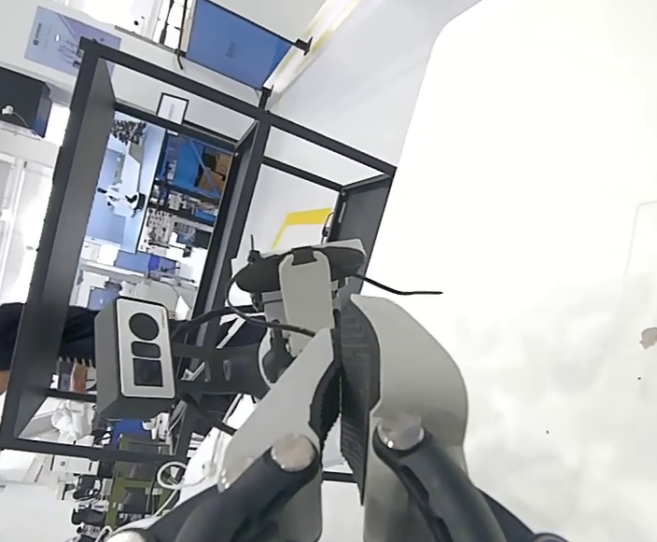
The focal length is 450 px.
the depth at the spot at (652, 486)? 24 cm from the camera.
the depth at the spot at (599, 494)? 27 cm from the camera.
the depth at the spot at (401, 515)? 8 cm from the camera.
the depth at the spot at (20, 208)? 455 cm from the camera.
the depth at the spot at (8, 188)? 449 cm from the camera.
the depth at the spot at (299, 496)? 8 cm from the camera.
